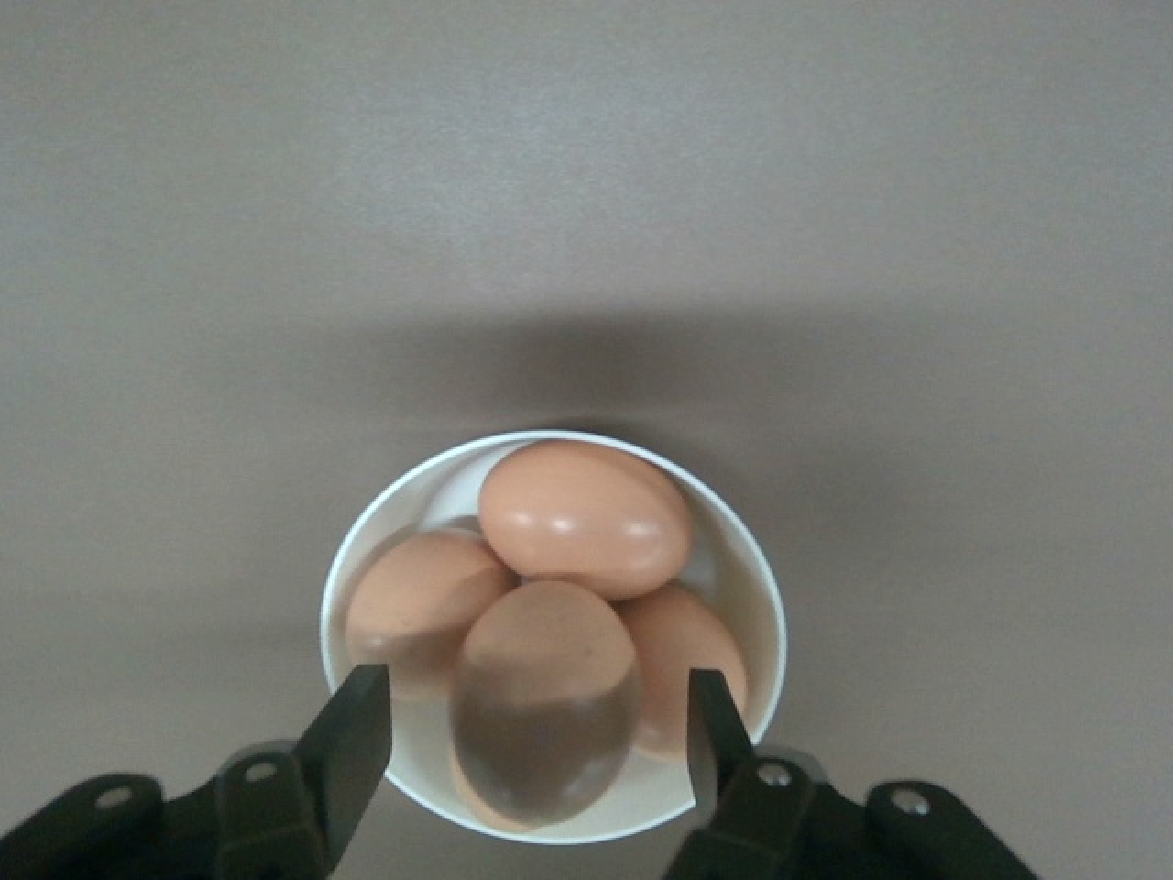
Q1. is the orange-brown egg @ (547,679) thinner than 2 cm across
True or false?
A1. false

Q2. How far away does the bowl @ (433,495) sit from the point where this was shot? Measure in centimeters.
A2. The estimated depth of the bowl @ (433,495) from the camera is 20.0 cm.

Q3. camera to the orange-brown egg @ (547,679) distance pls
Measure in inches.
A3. The camera is separated from the orange-brown egg @ (547,679) by 6.1 in.

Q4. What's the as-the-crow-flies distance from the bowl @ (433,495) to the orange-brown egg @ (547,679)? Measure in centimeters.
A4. The actual distance between the bowl @ (433,495) and the orange-brown egg @ (547,679) is close to 6.8 cm.

